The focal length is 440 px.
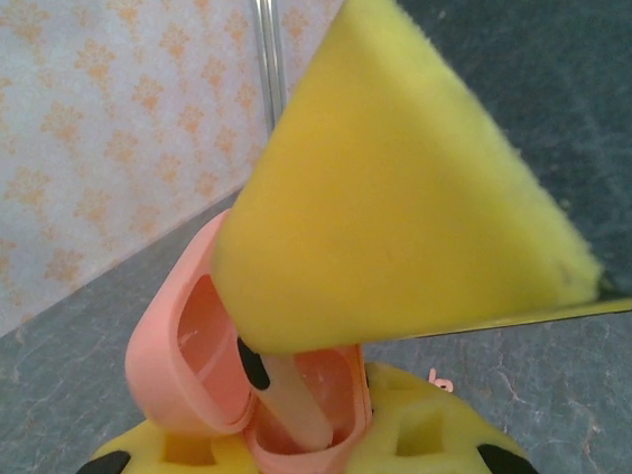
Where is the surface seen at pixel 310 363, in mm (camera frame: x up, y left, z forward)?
(-22, 1, 76)

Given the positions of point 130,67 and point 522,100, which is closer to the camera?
point 522,100

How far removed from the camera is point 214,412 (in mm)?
58

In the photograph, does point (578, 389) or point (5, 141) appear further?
point (5, 141)

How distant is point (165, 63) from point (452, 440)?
2.393 ft

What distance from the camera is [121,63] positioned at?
0.61 meters

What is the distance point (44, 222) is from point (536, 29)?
659mm

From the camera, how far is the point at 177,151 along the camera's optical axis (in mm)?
737

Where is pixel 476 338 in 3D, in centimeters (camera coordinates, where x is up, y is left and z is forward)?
(-11.4, -17.9, 49.8)

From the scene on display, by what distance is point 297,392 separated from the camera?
0.07 m

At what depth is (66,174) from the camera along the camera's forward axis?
58.5cm

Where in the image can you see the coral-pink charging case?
(187,355)

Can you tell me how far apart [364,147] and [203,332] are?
4.4 centimetres

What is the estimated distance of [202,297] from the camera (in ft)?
0.24

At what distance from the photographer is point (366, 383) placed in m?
0.08

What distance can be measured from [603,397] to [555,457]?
92 mm

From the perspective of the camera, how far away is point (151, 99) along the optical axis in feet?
2.20

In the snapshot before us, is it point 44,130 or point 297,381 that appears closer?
point 297,381
